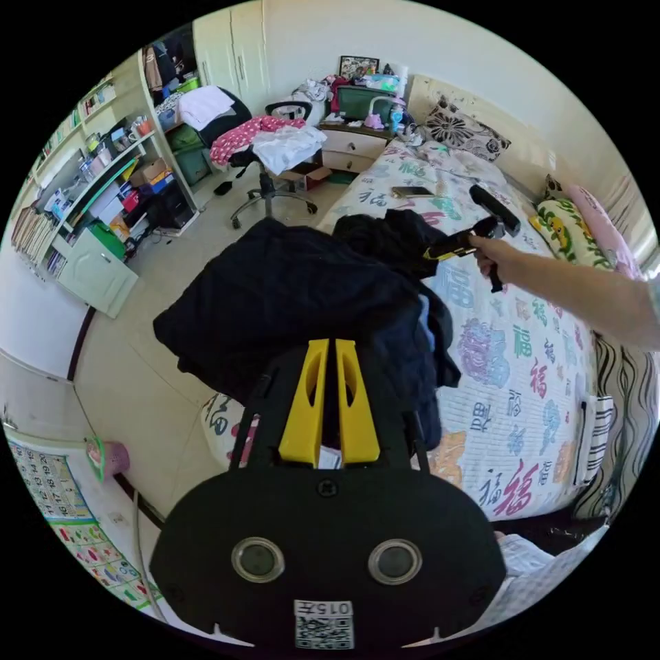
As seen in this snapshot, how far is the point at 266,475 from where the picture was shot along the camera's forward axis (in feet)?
0.16

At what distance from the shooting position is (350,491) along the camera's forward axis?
4.5 centimetres

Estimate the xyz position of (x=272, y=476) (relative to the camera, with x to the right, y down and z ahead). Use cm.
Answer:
(-1.8, 4.3, 4.8)

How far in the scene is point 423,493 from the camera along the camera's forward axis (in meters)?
0.04

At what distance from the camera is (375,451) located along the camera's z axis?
0.06m

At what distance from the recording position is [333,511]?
1.59 inches

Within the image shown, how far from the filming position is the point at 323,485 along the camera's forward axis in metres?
0.05

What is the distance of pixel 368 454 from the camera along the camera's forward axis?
61 millimetres

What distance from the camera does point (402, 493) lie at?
0.143 ft

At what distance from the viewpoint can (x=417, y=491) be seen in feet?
0.14
